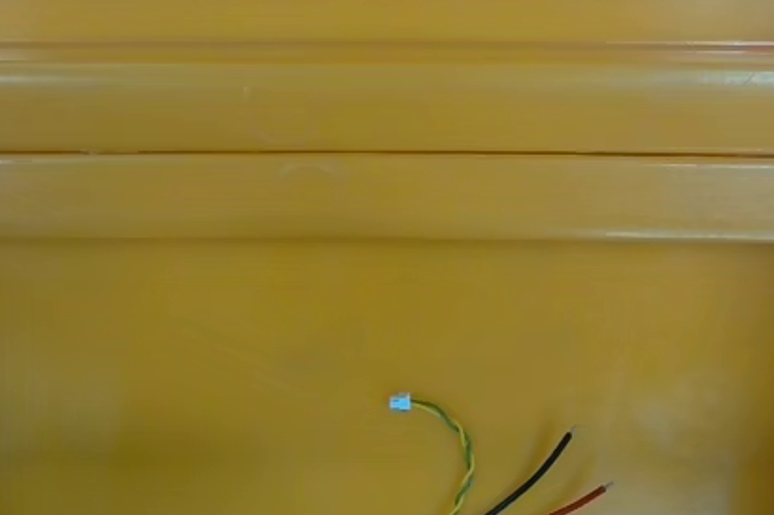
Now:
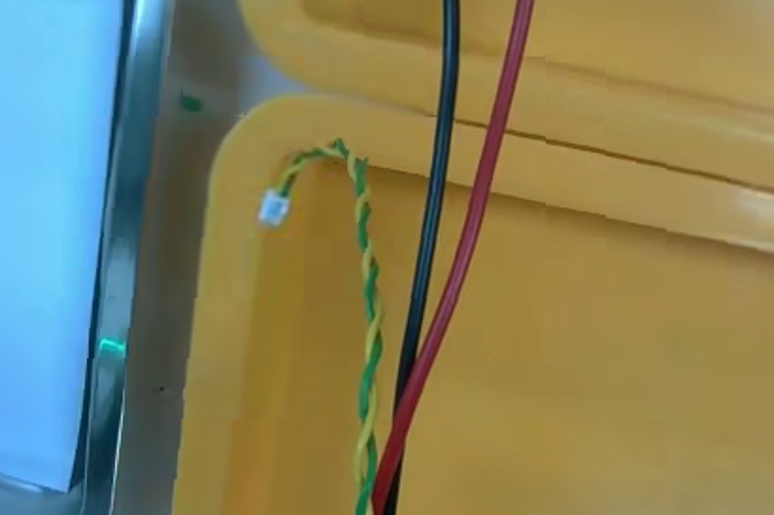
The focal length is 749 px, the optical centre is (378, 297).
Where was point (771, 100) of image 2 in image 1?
[269, 29]
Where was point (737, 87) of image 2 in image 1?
[220, 22]
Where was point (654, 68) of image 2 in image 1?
[109, 21]
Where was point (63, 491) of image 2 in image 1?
out of view
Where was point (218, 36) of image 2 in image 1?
out of view
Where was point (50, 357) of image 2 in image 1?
out of view
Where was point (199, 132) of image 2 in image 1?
out of view
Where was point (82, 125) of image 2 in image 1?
out of view
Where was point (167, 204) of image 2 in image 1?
out of view
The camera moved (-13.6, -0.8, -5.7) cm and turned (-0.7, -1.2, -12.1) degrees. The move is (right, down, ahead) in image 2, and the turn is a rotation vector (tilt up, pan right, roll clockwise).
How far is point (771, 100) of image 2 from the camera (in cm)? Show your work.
Match in image 1: (269, 29)
Lens distortion: small
Without the rotation = (269, 29) rotated by (0.7, 1.2, 12.1) degrees = (344, 4)
Disparity in x = 344 − 771 = -427 px
Pixels from centre = 344 − 378 = -34 px
Depth = (focal length × move right − pixels from centre × move ahead) / disparity = (749 × (-13.6) − (-34) × (-5.7)) / (-427) = (-10186.4 − 193.8) / (-427) = -10380.2 / (-427) = 24.3 cm
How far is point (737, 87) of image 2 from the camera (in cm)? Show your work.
Match in image 1: (220, 22)
Lens distortion: small
Without the rotation = (220, 22) rotated by (0.7, 1.2, 12.1) degrees = (298, -13)
Disparity in x = 298 − 737 = -439 px
Pixels from centre = 298 − 378 = -80 px
Depth = (focal length × move right − pixels from centre × move ahead) / disparity = (749 × (-13.6) − (-80) × (-5.7)) / (-439) = (-10186.4 − 456) / (-439) = -10642.4 / (-439) = 24.2 cm
